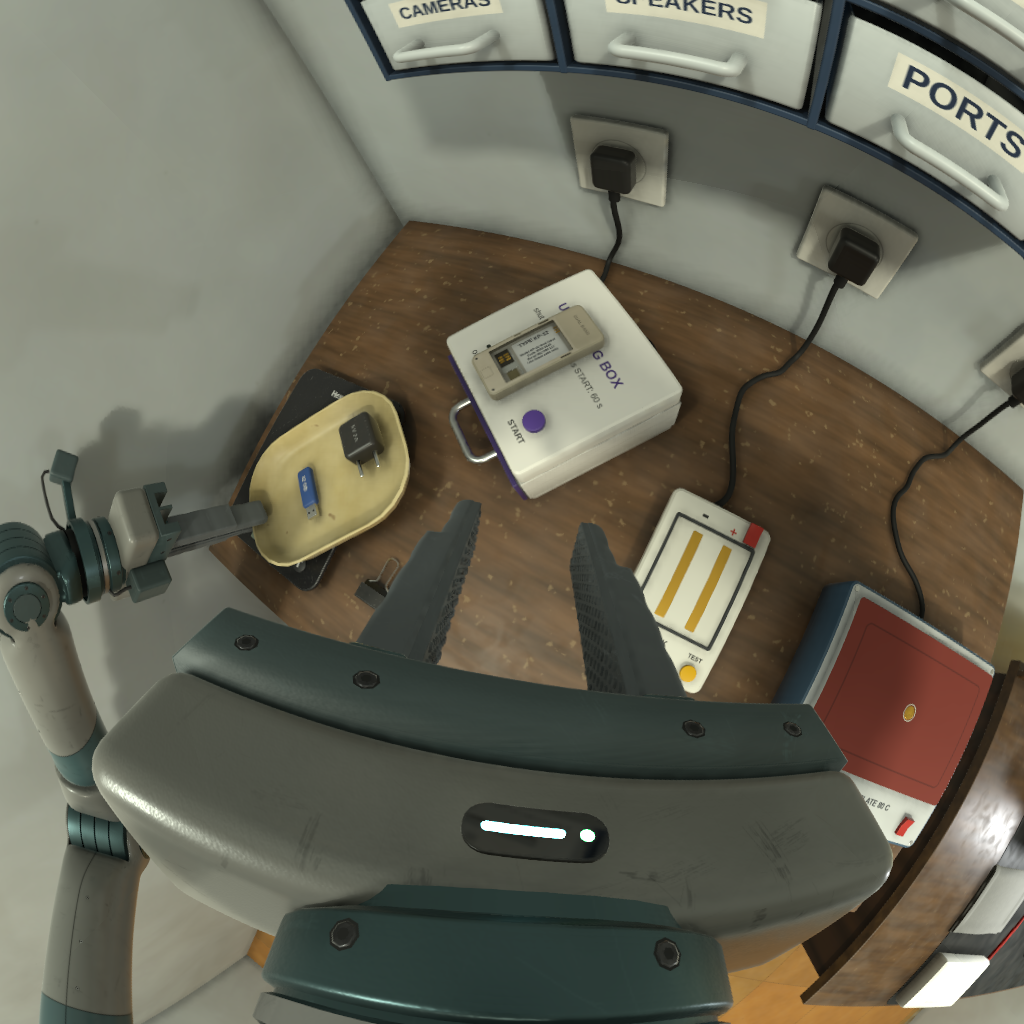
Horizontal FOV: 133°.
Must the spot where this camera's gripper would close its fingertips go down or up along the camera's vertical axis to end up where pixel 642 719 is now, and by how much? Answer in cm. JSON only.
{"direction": "down", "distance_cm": 2.6}

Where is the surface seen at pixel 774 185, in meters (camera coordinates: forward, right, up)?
(0.235, 0.205, 0.255)

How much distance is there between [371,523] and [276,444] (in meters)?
0.17

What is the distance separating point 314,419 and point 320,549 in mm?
146

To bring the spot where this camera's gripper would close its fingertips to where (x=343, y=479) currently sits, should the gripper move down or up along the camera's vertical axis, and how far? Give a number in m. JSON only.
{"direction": "up", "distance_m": 0.043}

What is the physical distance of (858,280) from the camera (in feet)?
0.78

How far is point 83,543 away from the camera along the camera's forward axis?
218mm

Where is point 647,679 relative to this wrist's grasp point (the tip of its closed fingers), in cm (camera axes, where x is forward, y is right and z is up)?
(-11.0, 2.6, -2.9)

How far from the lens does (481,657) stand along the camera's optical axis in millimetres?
381

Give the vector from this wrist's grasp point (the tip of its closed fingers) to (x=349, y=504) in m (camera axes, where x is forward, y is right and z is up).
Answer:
(0.200, -0.164, 0.018)

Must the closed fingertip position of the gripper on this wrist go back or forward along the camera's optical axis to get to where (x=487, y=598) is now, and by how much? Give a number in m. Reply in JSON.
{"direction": "forward", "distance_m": 0.183}

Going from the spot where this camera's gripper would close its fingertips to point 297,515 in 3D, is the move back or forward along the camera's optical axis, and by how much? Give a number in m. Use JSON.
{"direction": "forward", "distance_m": 0.214}

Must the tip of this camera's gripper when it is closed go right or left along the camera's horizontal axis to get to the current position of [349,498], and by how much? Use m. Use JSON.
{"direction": "left", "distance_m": 0.165}

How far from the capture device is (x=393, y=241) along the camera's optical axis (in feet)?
1.70

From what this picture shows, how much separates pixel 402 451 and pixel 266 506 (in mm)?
175

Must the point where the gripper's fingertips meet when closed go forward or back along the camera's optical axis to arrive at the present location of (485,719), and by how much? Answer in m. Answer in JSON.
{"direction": "back", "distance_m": 0.143}

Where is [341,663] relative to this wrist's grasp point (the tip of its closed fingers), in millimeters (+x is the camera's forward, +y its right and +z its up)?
(-138, -37, -15)

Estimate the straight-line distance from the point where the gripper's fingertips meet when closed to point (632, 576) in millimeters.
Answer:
66

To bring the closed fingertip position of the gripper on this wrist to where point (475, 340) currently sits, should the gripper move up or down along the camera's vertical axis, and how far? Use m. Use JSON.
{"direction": "up", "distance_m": 0.160}

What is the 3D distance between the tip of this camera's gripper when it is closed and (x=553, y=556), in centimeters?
18.3
